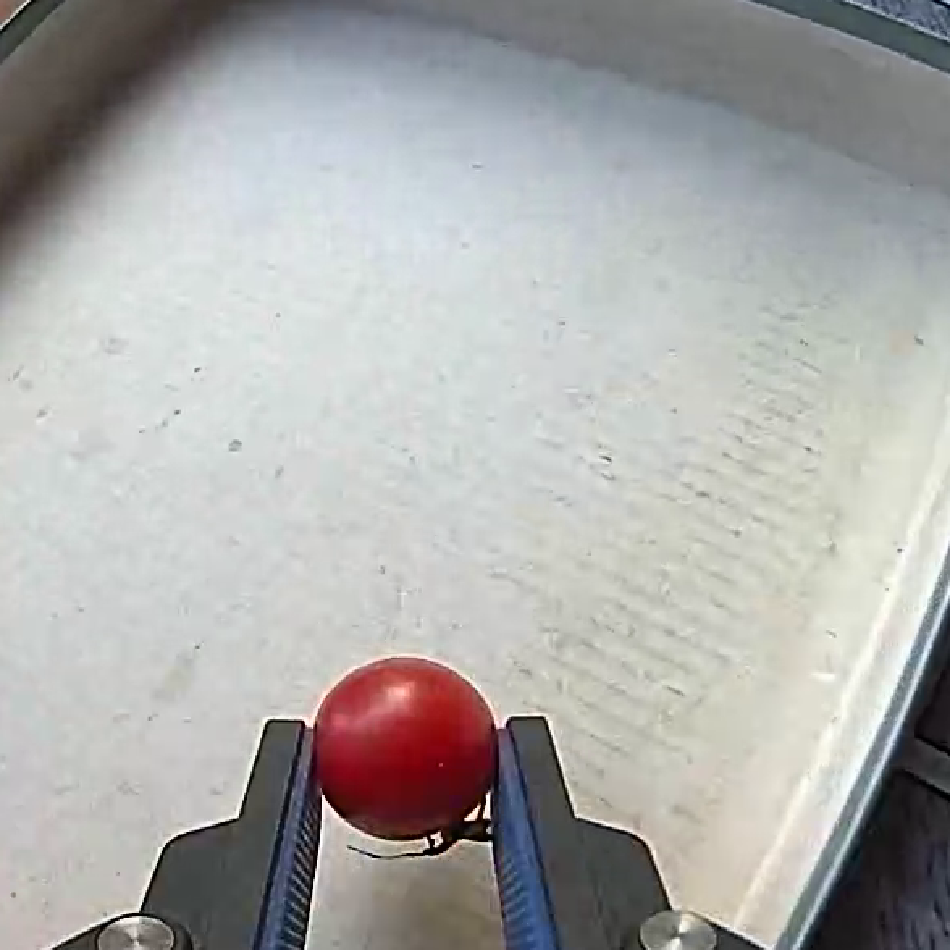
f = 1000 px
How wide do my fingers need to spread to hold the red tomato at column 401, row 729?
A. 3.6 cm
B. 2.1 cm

B. 2.1 cm

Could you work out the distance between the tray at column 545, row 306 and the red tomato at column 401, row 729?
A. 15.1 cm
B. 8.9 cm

B. 8.9 cm

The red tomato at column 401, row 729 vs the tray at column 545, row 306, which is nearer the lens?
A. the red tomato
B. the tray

A. the red tomato

